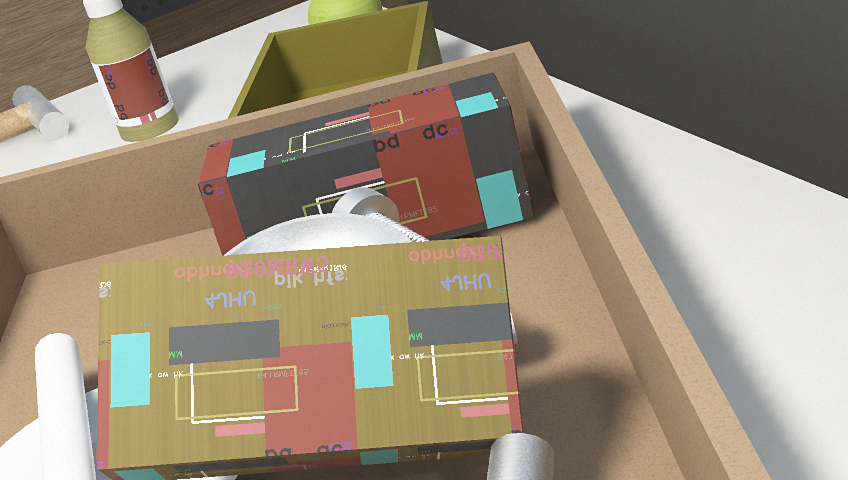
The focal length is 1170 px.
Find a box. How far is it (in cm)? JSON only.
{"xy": [304, 359], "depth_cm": 49.6}
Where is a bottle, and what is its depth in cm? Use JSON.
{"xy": [128, 72], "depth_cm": 99.4}
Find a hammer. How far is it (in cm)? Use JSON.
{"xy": [32, 116], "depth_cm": 108.3}
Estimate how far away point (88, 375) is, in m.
0.70
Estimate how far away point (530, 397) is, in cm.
59.0
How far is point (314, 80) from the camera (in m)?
1.02
